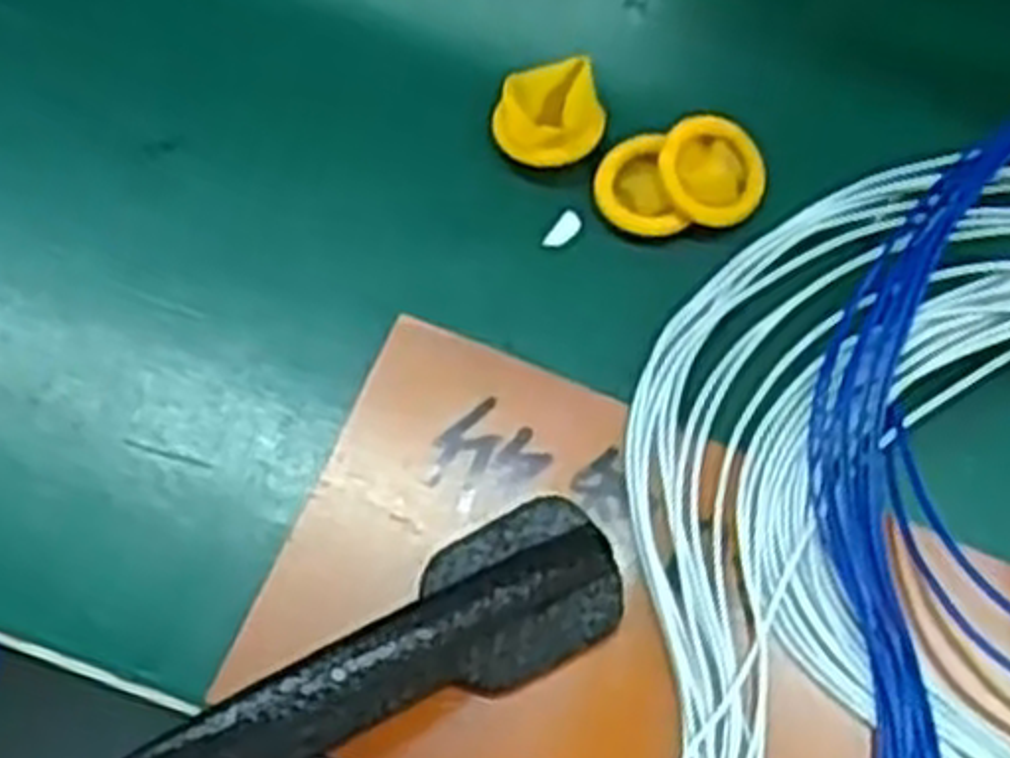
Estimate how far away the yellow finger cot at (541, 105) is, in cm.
26.8
